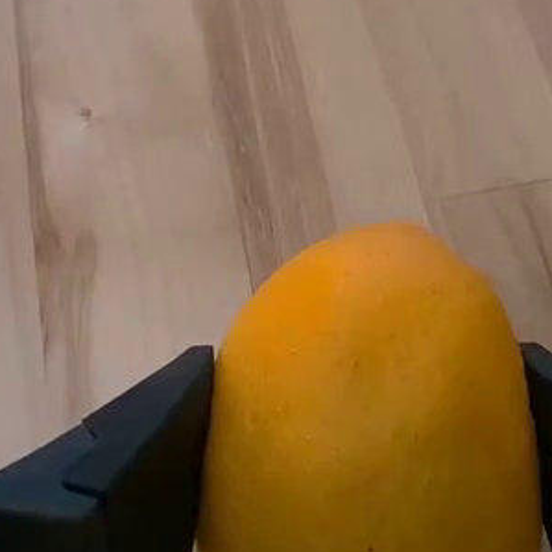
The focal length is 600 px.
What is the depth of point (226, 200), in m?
0.144
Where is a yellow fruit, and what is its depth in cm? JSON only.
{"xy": [372, 480], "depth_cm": 7.5}
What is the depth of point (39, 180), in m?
0.141
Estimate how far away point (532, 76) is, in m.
0.167
